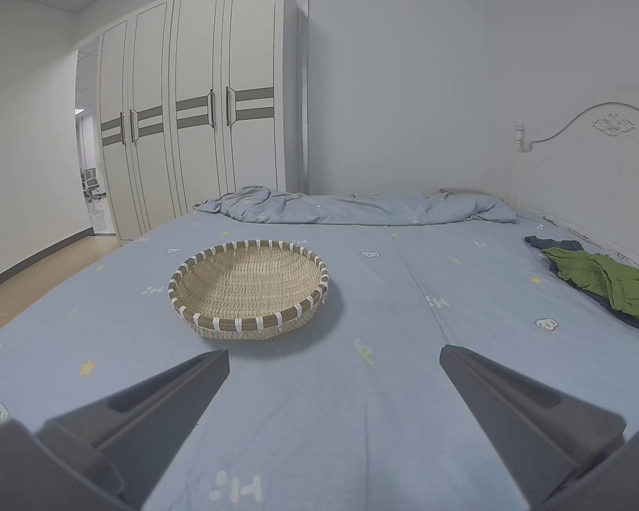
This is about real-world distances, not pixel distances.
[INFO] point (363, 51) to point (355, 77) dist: 23cm
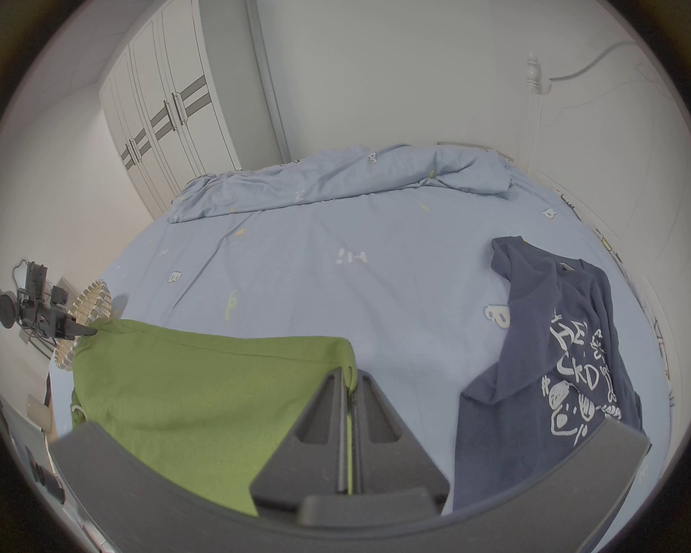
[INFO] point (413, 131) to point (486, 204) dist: 106cm
